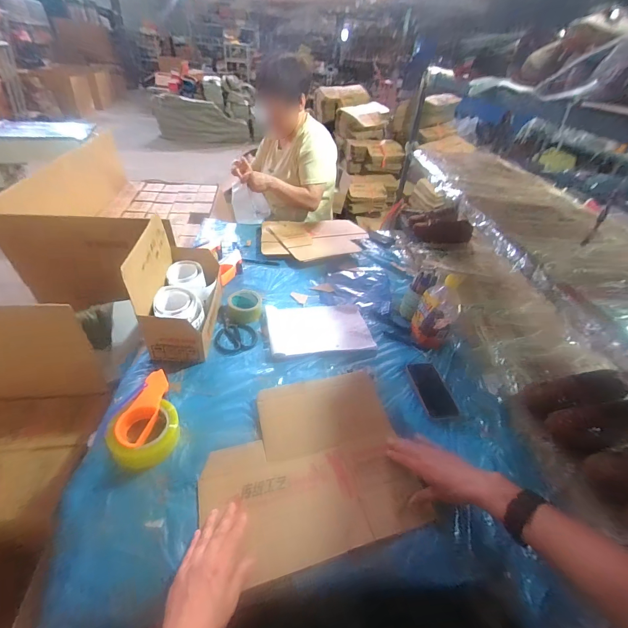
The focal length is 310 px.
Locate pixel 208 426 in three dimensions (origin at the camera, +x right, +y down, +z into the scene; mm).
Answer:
(-213, 225, 627)

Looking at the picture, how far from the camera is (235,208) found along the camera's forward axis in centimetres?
144.8

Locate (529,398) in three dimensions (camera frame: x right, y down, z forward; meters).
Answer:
(0.566, 0.220, 0.813)

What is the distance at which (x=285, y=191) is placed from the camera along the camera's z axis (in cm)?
139.9

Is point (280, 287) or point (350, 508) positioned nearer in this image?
point (350, 508)

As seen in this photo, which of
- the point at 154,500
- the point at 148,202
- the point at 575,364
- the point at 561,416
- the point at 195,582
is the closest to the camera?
the point at 195,582

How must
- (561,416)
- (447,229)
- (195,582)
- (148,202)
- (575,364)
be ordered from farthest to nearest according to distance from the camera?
1. (148,202)
2. (447,229)
3. (575,364)
4. (561,416)
5. (195,582)

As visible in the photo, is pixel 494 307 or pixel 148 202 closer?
pixel 494 307

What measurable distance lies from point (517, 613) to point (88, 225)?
1.299 m

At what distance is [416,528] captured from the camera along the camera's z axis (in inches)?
20.82

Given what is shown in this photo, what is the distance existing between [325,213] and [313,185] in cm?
20.8

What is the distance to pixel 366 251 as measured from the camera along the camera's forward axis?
1315mm

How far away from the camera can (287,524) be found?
19.86 inches

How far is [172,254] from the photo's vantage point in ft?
2.858

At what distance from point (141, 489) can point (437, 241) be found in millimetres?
1448

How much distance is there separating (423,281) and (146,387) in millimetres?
791

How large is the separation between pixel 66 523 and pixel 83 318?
68.1 centimetres

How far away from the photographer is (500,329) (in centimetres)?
110.8

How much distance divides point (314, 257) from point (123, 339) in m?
0.711

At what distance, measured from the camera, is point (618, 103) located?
0.484 meters

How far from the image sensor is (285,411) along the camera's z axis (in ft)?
2.147

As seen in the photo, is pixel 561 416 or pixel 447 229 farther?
pixel 447 229

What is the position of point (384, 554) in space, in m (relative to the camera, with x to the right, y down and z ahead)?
(0.114, 0.389, 0.502)
